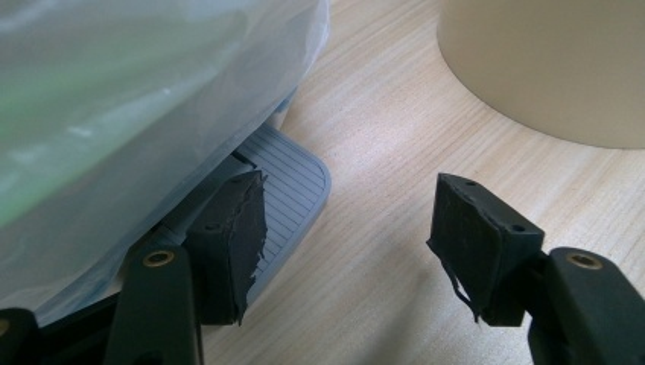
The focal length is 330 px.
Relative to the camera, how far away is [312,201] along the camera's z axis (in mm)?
123

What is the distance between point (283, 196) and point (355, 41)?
106 mm

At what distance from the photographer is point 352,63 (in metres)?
0.171

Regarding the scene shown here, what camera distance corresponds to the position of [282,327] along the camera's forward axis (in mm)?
104

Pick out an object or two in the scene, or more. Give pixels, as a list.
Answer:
- beige tub (548,61)
- white bag (114,98)

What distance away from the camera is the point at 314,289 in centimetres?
11.0

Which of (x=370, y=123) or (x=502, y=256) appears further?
(x=370, y=123)

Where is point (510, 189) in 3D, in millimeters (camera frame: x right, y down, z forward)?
(75, 3, 131)

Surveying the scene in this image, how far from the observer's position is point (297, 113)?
0.152 metres

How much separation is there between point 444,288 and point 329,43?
0.136 m

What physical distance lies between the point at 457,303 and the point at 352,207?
0.048 meters

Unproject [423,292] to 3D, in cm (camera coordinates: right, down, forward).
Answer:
(3.4, 3.7, 10.9)

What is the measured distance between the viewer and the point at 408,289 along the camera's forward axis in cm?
11.0

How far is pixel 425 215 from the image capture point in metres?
0.125

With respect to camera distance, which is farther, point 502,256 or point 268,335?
point 268,335

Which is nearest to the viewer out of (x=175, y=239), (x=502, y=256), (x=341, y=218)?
(x=502, y=256)

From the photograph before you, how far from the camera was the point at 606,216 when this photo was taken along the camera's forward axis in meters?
0.124

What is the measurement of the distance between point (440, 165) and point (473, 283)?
0.221 ft
